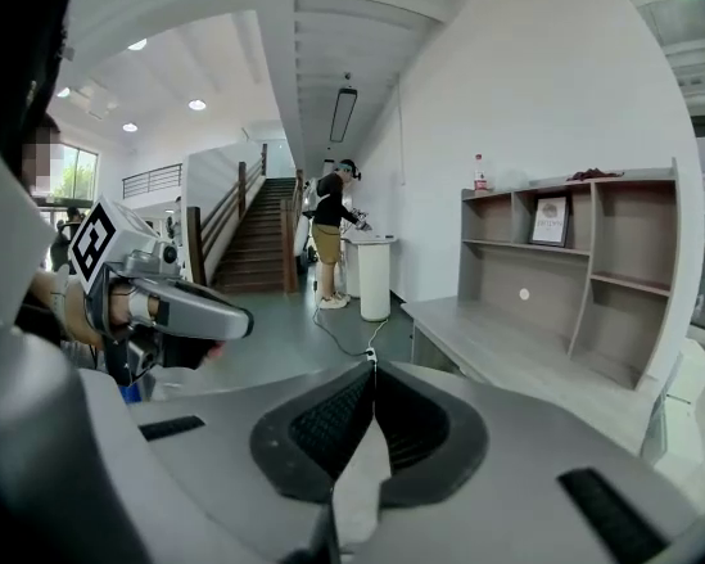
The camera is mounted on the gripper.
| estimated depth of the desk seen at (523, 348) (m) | 0.50 |
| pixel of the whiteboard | Can't see any whiteboard |
